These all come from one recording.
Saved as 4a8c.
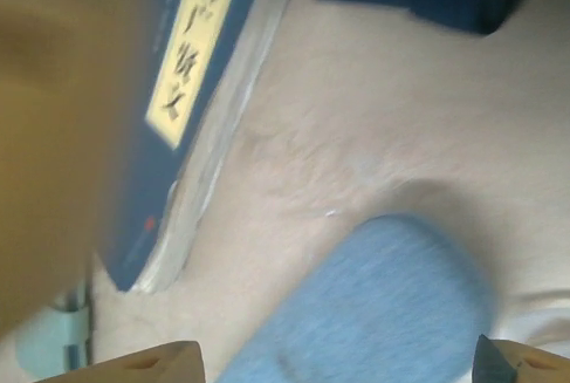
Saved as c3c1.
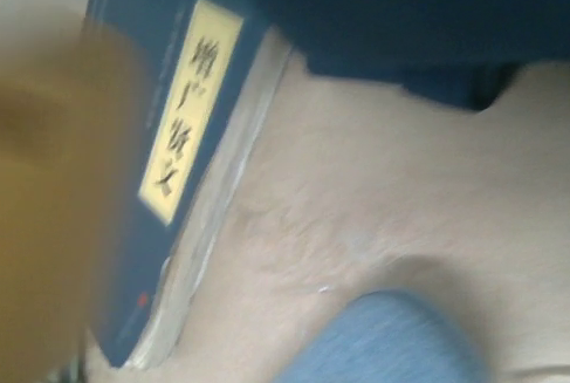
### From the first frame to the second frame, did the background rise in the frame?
no

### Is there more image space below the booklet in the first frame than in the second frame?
yes

